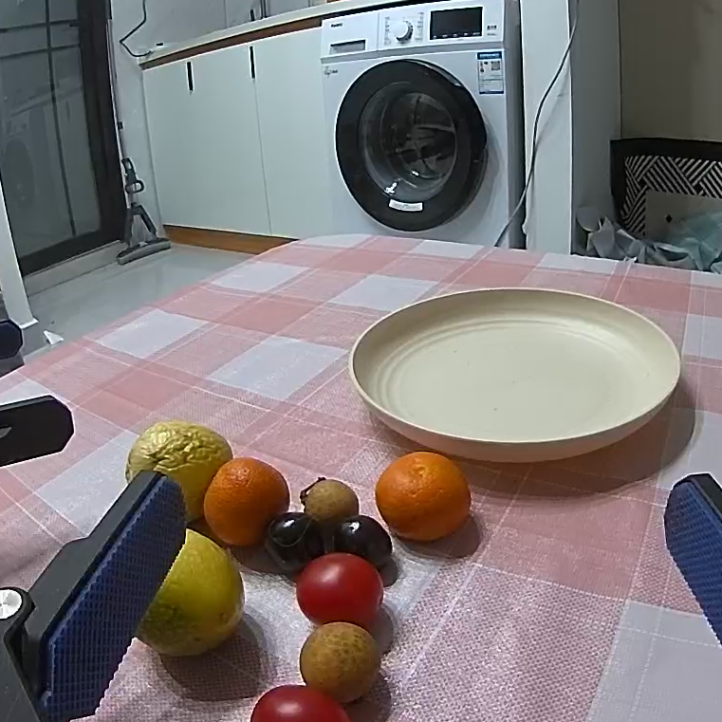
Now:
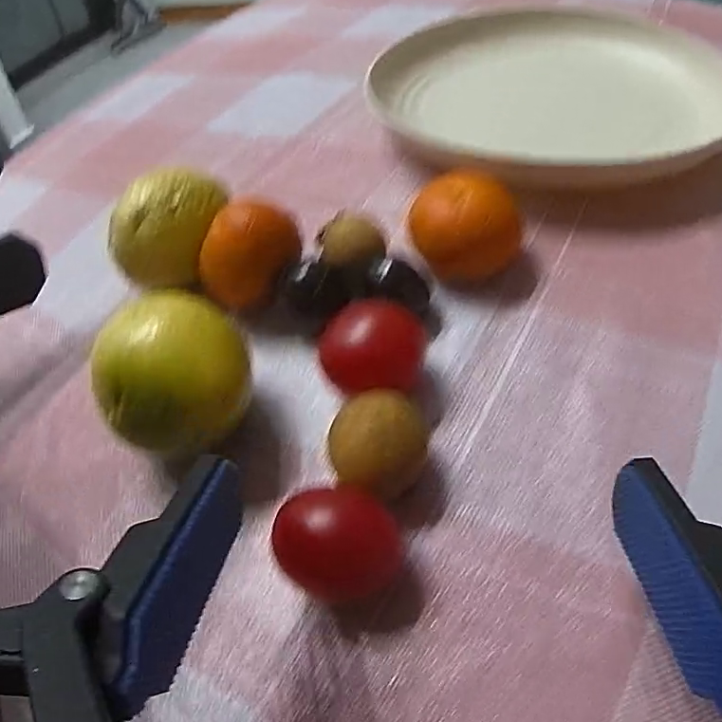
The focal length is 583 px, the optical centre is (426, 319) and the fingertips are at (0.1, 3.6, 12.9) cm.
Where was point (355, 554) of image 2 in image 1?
out of view
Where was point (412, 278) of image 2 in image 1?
[377, 534]
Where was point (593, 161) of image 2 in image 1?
[536, 439]
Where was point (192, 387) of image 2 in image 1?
[195, 603]
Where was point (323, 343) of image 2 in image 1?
[301, 583]
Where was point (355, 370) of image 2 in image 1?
[324, 606]
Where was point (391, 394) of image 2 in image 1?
[352, 626]
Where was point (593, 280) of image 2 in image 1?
[528, 539]
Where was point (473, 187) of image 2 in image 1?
[431, 466]
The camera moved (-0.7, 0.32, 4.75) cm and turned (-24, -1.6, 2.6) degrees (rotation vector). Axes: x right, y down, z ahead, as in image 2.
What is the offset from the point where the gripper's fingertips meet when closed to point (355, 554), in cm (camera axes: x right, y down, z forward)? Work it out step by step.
Same point in image 1: out of view, so can't triangulate
Depth by eye ≈ 11.4 cm
Right of the camera ≈ -1.5 cm
Down from the camera ≈ 4.9 cm
Offset = (right, down, depth) - fingertips = (-1.5, 4.9, 11.4) - (0.1, 3.6, 12.9) = (-1.6, 1.3, -1.5) cm
Between the fingers? yes
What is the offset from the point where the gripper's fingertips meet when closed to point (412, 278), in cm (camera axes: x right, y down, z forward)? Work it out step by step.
Same point in image 1: (377, 534)
Lens distortion: too large to triangulate
Depth by eye ≈ 17.9 cm
Right of the camera = (x - centre x) · depth / focal length = (412 - 426) · 17.9 / 583 = -0.4 cm
Down from the camera = (y - centre y) · depth / focal length = (278 - 319) · 17.9 / 583 = -1.3 cm
Offset = (right, down, depth) - fingertips = (-0.4, -1.3, 17.9) - (0.1, 3.6, 12.9) = (-0.5, -4.9, 5.0) cm
Between the fingers? no
